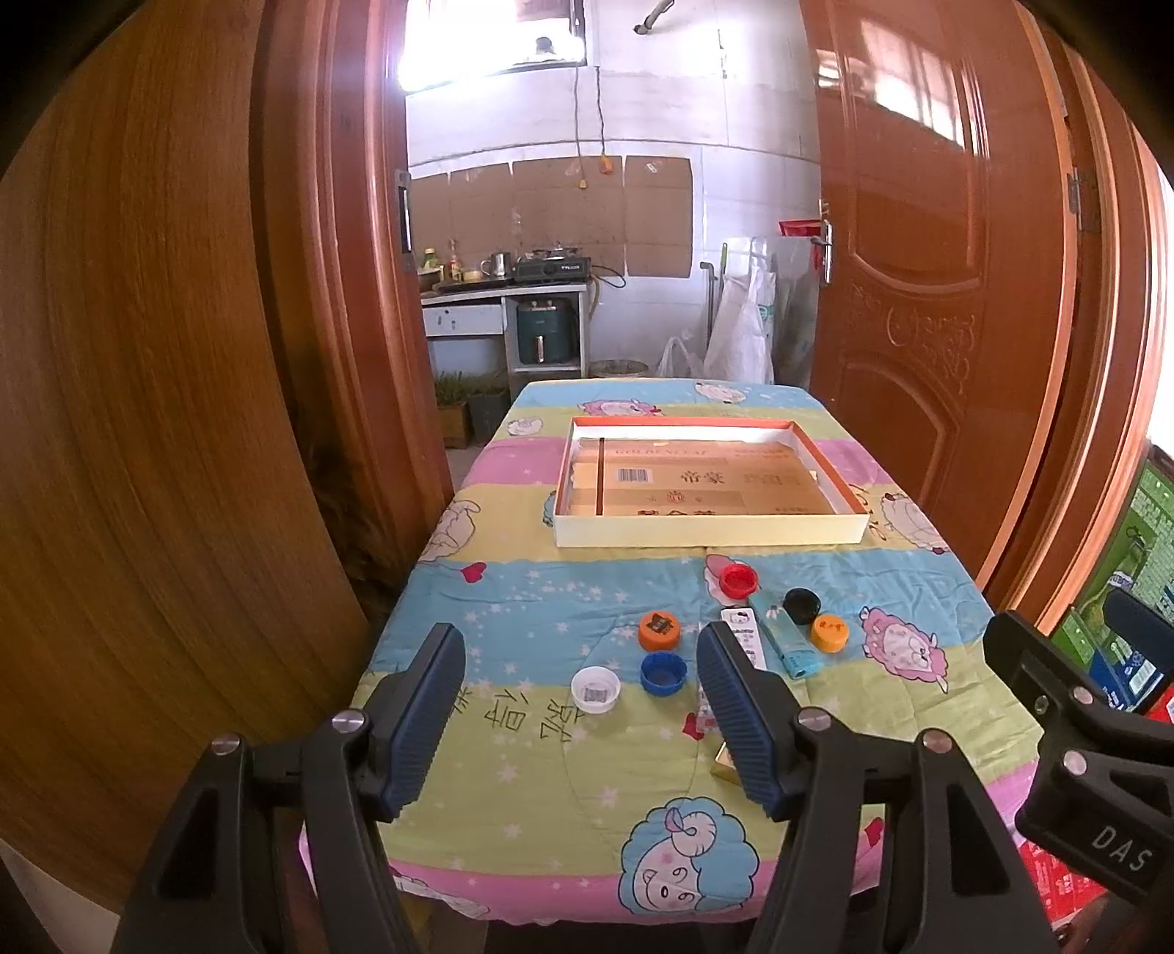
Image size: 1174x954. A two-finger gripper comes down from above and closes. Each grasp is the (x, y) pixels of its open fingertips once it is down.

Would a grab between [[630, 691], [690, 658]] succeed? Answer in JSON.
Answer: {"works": true}

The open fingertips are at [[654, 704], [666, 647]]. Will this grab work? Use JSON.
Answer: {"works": false, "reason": "blocked"}

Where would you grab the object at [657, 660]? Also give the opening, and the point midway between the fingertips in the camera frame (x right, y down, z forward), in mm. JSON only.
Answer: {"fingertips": [[621, 667], [704, 685]], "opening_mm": 56, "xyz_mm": [52, 107, 278]}

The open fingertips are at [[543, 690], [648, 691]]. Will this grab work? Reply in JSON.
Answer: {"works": false, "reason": "blocked"}

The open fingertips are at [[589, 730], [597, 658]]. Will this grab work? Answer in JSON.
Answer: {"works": true}

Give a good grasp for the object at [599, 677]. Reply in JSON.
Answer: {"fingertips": [[573, 732], [616, 657]]}

